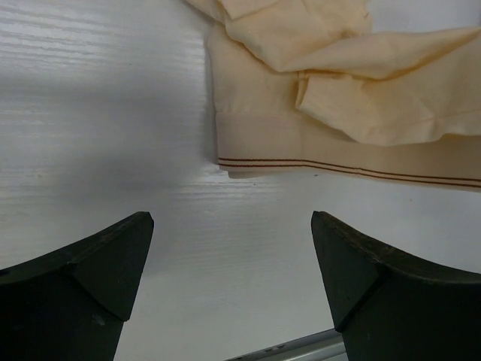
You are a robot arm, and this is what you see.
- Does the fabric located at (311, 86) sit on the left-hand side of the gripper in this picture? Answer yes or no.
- no
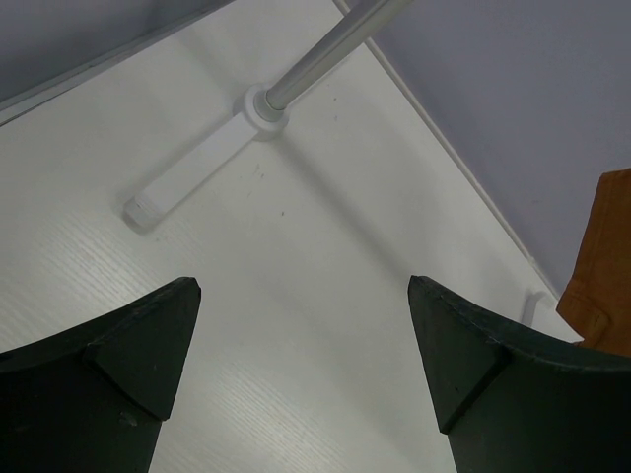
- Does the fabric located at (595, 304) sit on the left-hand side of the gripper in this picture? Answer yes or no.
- no
